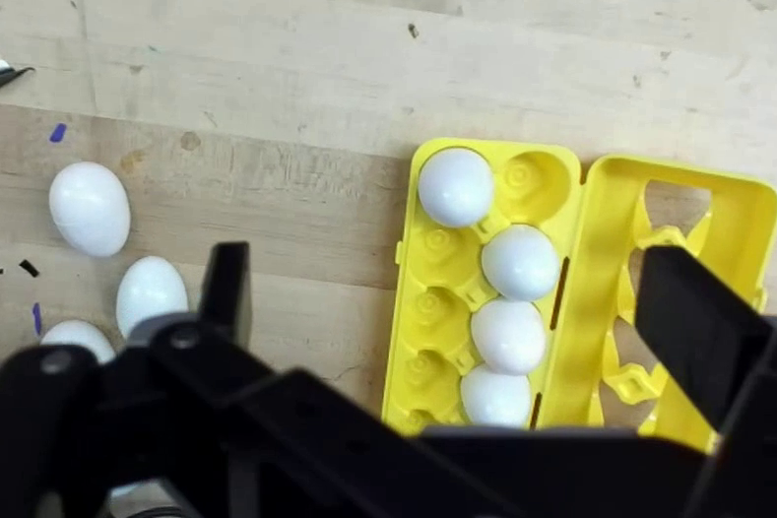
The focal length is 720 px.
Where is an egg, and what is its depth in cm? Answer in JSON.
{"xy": [91, 213], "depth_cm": 43.1}
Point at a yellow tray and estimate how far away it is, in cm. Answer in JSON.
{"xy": [598, 380], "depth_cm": 49.9}
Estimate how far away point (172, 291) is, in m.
0.460
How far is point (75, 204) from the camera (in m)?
0.428
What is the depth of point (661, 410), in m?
0.488
